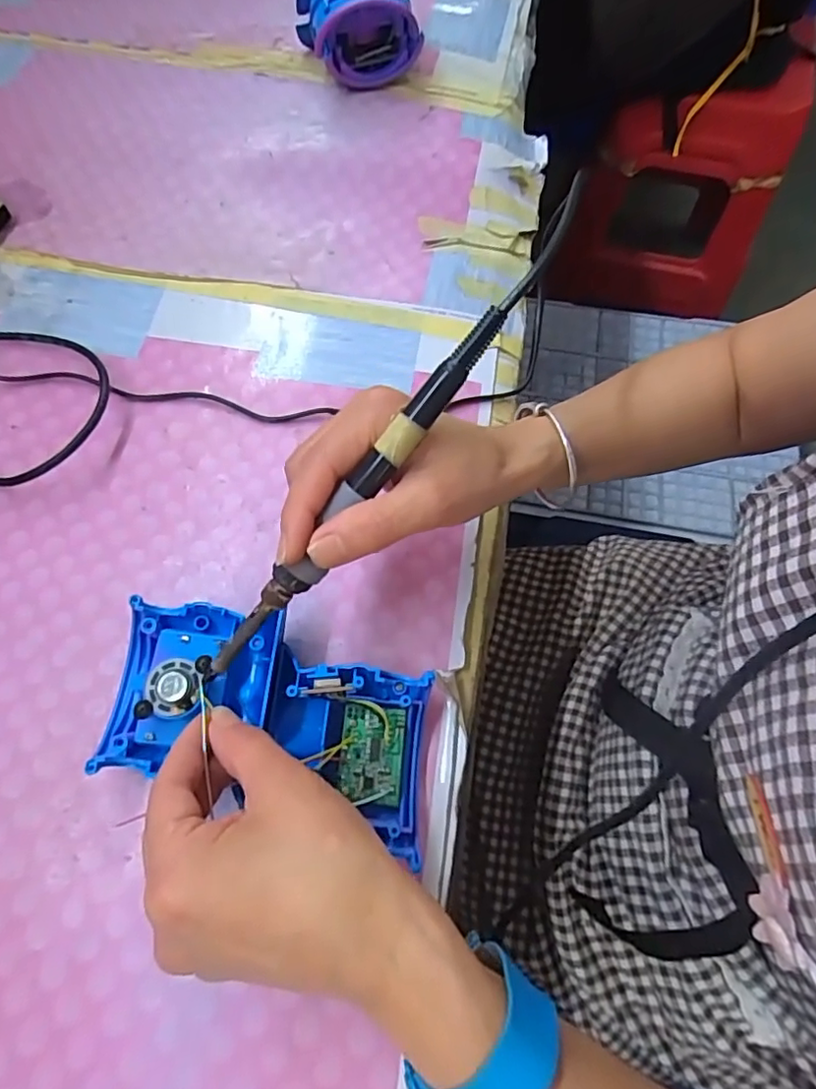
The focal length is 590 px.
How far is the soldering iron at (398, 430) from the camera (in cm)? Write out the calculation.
Opposite edges: (584, 180), (202, 680)
Actual size across the view: about 26.8 cm
Size in pixels = sqrt((584 - 202)^2 + (680 - 180)^2) = 629 px
Depth = focal length * actual size / size in pixels = 590 * 26.8 / 629 = 25.1 cm
